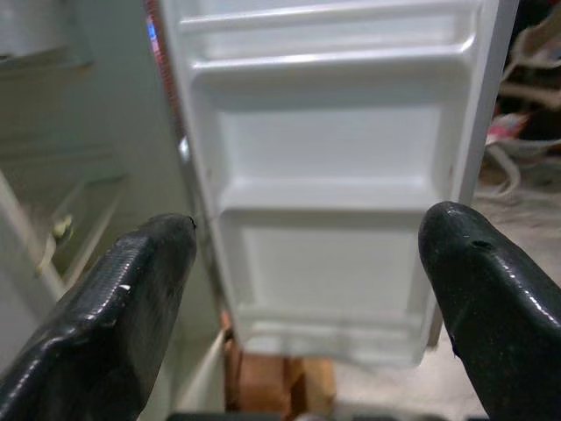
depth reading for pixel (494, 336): 0.07 m
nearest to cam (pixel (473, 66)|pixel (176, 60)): Pixel (473, 66)
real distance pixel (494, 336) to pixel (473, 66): 0.39 m
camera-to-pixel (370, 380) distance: 0.91 m
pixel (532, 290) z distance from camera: 0.06 m
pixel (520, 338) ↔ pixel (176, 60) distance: 0.46 m
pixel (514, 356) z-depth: 0.06 m
